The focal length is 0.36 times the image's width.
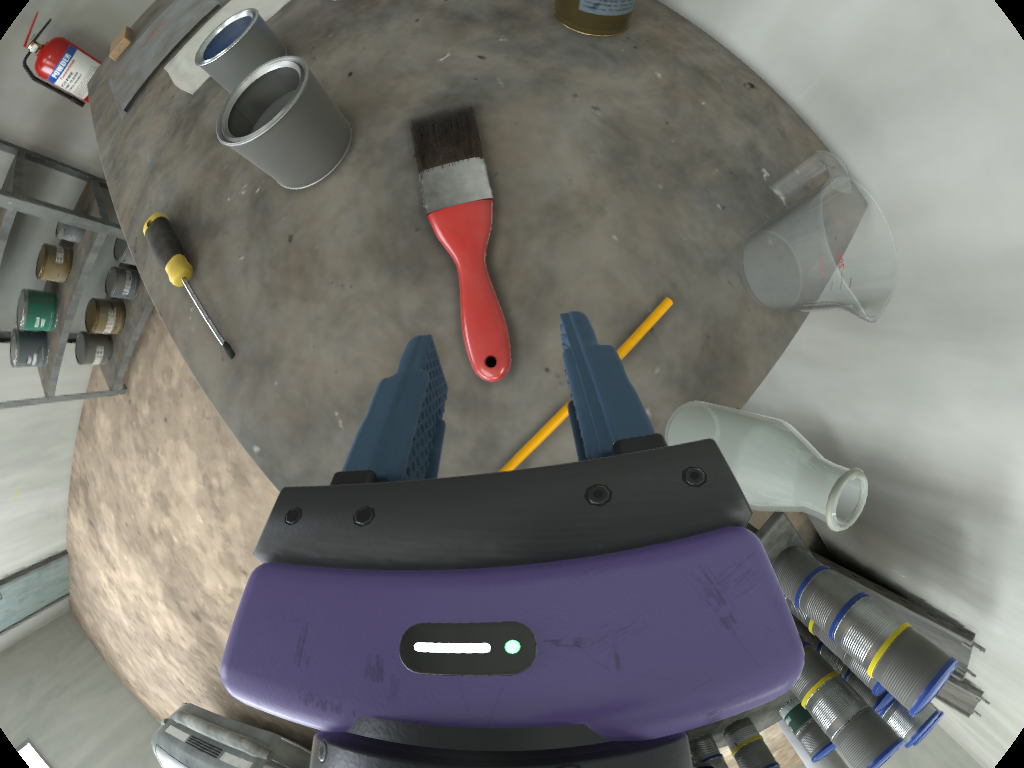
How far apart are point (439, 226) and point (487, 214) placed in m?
0.04

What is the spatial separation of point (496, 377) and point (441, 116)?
214mm

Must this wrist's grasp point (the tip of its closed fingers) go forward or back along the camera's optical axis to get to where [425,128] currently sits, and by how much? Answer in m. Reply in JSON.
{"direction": "forward", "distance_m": 0.088}

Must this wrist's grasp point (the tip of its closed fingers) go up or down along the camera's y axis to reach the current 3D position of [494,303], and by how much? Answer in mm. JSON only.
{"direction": "up", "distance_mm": 42}

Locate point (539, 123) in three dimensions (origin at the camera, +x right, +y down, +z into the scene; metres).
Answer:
(0.023, -0.214, 0.253)

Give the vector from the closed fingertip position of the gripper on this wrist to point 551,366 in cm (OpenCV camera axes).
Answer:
(3.3, 0.0, 11.2)

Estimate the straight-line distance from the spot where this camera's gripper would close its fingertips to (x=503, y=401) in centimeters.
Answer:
11.7

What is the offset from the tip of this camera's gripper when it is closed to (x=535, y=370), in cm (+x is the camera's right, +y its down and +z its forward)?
(2.2, 0.3, 11.2)

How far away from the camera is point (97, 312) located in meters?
0.89

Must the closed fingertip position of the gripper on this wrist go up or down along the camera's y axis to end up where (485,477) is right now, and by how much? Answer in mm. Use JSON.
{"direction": "down", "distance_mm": 30}

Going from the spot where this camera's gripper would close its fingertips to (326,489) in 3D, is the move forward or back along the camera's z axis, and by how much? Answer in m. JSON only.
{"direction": "back", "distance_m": 0.083}

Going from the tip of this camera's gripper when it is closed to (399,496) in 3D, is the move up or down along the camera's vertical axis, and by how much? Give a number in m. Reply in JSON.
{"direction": "down", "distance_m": 0.034}

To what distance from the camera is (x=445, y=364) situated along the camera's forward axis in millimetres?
266

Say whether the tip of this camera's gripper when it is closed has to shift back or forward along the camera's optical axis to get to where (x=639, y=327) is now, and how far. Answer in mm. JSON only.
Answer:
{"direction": "forward", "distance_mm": 105}

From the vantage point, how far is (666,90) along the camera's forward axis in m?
0.25

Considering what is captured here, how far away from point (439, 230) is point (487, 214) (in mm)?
36

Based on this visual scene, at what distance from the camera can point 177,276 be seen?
243mm

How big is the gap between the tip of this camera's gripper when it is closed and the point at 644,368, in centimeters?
15.2

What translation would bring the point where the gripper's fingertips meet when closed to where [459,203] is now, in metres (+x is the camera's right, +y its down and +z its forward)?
(-0.033, -0.116, 0.090)

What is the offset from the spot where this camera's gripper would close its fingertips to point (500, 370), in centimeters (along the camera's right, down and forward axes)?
(-0.3, 0.4, 9.9)
